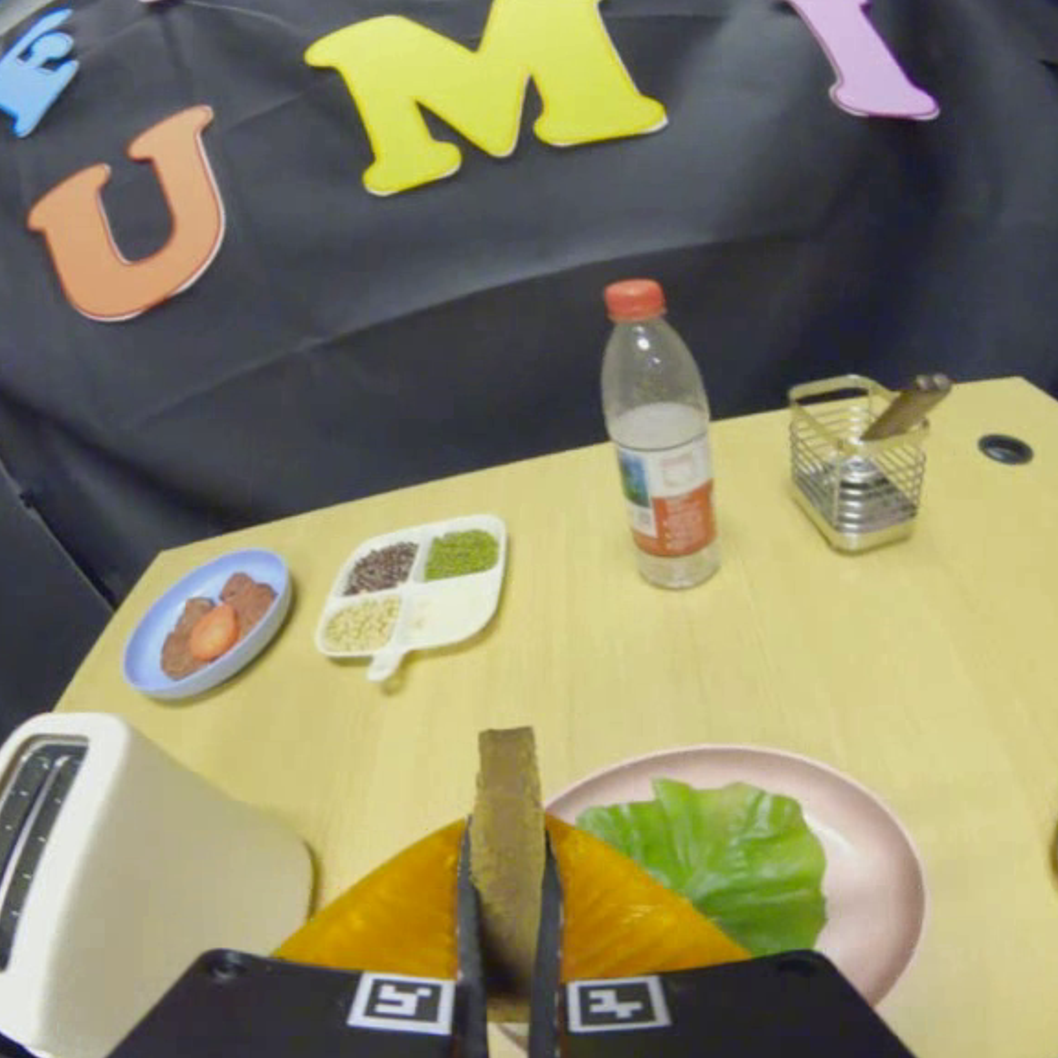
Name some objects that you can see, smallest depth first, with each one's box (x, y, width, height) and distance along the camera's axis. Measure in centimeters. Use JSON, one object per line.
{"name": "pink plate", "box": [546, 746, 380, 259], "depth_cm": 19.8}
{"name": "clear plastic bottle", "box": [601, 279, 117, 309], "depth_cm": 32.0}
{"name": "metal wire basket", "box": [788, 375, 141, 176], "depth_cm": 38.2}
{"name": "white divided tray", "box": [314, 514, 195, 167], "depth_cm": 43.7}
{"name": "blue bowl", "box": [123, 549, 169, 151], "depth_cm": 46.9}

